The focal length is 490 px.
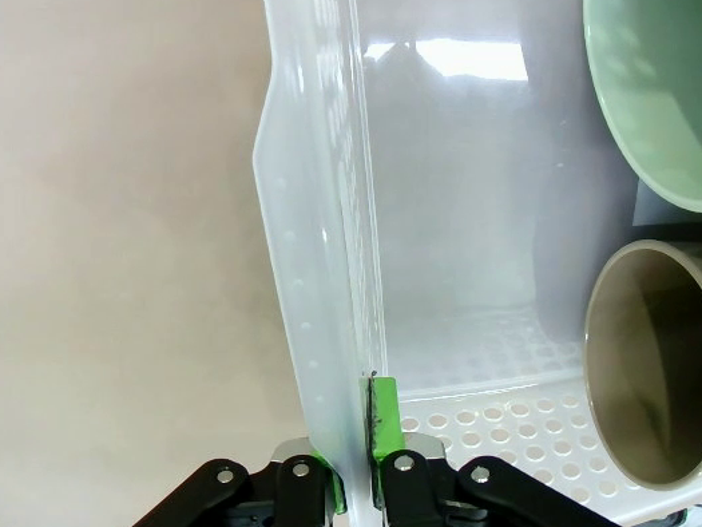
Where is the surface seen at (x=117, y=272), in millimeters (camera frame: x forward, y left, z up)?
(179, 93, -3)

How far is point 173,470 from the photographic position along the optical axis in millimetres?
235

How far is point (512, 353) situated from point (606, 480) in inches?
2.78

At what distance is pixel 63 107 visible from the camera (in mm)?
147

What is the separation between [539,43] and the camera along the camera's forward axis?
0.145m

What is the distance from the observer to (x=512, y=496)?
0.277 feet

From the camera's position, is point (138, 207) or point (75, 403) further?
point (75, 403)

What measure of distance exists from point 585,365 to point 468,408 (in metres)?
0.055

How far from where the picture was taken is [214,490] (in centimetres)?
8.9

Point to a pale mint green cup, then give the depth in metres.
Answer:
[682,70], 0.140 metres

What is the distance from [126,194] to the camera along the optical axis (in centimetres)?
16.4

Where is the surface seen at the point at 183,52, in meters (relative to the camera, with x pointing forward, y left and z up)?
(0.141, 0.054, 0.069)

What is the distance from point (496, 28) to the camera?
14.3 cm

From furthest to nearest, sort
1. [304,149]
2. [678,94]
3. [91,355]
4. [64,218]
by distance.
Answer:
[91,355], [64,218], [678,94], [304,149]

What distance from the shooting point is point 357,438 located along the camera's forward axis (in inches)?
4.18

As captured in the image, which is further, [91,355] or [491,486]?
[91,355]

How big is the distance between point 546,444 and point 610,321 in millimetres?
58
